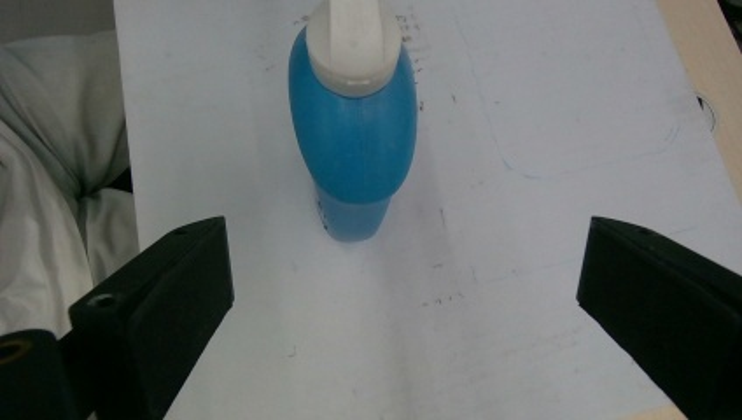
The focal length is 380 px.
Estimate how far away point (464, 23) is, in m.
0.350
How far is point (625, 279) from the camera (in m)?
0.081
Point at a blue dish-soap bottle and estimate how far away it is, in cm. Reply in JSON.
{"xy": [350, 81], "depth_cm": 12.9}
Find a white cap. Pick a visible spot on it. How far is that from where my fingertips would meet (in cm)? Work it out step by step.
Where the fingertips would meet: at (400, 231), depth ≈ 11.2 cm
White cap: at (354, 34), depth ≈ 12.2 cm
Forward = object depth - fingertip depth = 12.2 - 11.2 = 1.0 cm
Right of the fingertips ≈ -1.4 cm
Down from the fingertips ≈ -6.3 cm
Straight-line distance = sqrt(forward^2 + right^2 + down^2) = sqrt(1.0^2 + (-1.4)^2 + (-6.3)^2) = 6.5 cm
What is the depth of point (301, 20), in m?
0.339
